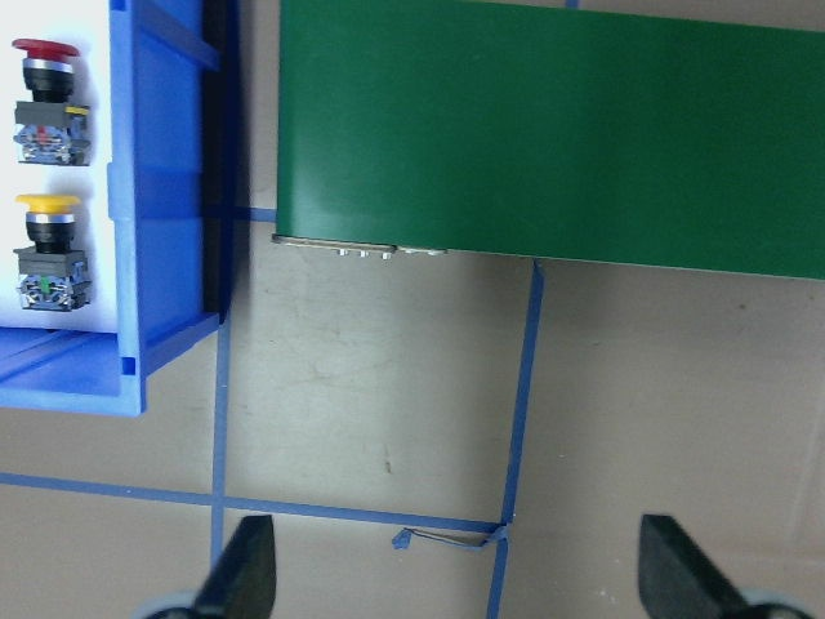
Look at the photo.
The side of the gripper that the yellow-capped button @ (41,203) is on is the left.
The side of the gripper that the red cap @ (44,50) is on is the left.
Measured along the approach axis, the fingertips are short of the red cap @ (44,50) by 23.8 cm.
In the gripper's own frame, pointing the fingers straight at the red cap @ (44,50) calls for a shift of 25.0 cm to the left and 19.7 cm up.
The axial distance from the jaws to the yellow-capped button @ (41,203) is 24.7 cm.
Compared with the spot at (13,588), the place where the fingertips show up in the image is higher.
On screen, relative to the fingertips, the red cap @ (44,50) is higher.
